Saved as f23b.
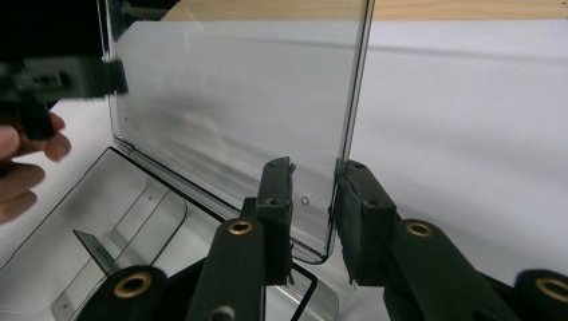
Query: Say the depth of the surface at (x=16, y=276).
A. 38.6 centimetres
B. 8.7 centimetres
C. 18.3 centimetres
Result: C. 18.3 centimetres
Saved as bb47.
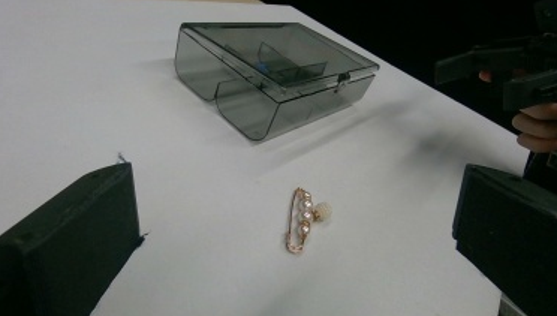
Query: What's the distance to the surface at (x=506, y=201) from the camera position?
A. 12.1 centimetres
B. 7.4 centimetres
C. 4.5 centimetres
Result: B. 7.4 centimetres
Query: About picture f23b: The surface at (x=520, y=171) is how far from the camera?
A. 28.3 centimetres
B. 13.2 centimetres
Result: B. 13.2 centimetres
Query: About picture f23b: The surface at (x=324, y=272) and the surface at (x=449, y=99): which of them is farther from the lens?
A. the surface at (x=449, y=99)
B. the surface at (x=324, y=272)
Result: A. the surface at (x=449, y=99)
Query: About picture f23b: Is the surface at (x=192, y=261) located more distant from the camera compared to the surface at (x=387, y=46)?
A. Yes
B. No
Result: B. No
